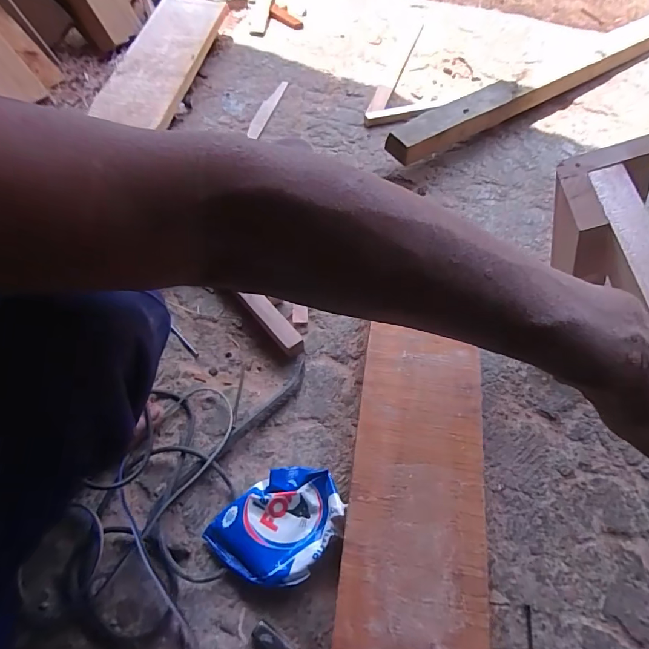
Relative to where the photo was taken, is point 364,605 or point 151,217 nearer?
point 151,217

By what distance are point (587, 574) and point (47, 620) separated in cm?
61.8

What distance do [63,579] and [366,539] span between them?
1.166 ft

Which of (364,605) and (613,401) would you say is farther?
(364,605)

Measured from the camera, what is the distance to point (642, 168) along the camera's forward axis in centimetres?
37.6

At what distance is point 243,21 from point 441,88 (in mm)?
574

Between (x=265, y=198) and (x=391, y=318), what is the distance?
0.323ft

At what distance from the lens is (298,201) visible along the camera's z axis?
0.186 metres

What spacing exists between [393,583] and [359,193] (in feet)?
1.340

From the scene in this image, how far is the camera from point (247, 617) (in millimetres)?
470

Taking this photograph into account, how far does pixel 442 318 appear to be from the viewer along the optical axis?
0.722 ft

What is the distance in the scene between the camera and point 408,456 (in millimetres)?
493

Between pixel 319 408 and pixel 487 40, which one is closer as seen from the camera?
pixel 319 408

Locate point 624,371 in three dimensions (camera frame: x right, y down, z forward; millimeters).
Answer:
(151, 24, 208)

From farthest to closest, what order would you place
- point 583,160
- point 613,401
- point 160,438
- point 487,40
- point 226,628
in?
point 487,40 → point 160,438 → point 226,628 → point 583,160 → point 613,401

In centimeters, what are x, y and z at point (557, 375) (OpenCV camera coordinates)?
(12.3, 2.7, 21.9)

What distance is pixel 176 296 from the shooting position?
68.4cm

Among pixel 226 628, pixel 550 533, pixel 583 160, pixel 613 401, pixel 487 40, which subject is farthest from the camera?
pixel 487 40

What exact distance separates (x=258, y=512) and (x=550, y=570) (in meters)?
0.351

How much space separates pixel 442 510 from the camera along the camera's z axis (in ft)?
1.519

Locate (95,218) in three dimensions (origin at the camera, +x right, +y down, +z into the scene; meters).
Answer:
(-0.095, -0.044, 0.173)

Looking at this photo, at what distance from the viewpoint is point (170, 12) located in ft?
3.344

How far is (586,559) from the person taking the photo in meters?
0.494
